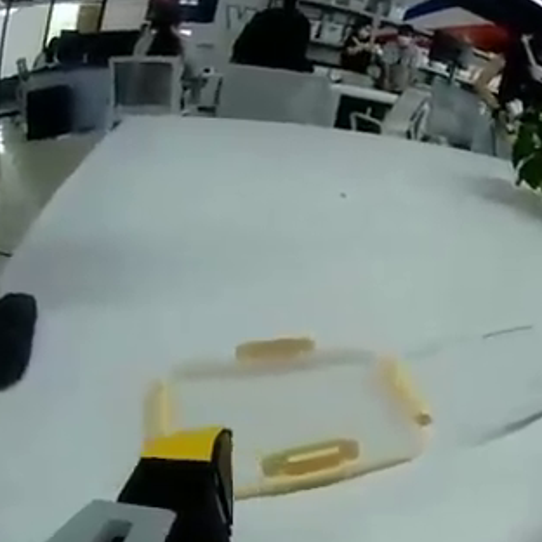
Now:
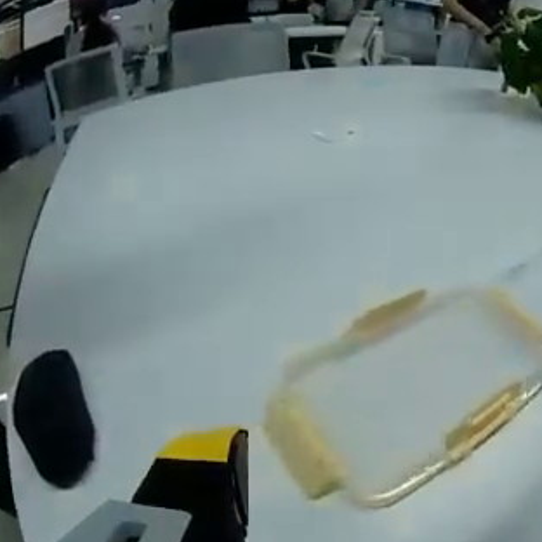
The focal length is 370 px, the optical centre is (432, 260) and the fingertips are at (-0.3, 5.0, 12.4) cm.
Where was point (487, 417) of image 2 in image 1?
[309, 461]
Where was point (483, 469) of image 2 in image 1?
[304, 513]
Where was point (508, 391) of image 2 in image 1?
[339, 445]
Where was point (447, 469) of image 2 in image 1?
[265, 496]
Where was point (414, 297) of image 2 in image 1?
[298, 343]
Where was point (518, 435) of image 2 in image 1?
[348, 494]
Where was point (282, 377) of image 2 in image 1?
[169, 375]
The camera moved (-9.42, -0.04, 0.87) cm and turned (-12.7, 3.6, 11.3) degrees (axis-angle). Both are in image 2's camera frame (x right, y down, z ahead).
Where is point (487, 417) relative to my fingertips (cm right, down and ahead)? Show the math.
Match in image 1: (309, 461)
Lens distortion: too large to triangulate
Depth: about 18.8 cm
Right of the camera: about 3.0 cm
Down from the camera: about 8.6 cm
Offset = (right, down, depth) - fingertips = (3.0, 8.6, 18.8) - (-0.3, 5.0, 12.4) = (3.3, 3.6, 6.4) cm
If I closed now, would that point be between the fingertips? no
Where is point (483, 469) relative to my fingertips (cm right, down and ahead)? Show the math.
Match in image 1: (304, 513)
Lens distortion: too large to triangulate
Depth: about 18.8 cm
Right of the camera: about 3.0 cm
Down from the camera: about 12.1 cm
Offset = (right, down, depth) - fingertips = (3.0, 12.1, 18.8) - (-0.3, 5.0, 12.4) = (3.3, 7.1, 6.4) cm
If I closed now, would that point be between the fingertips? no
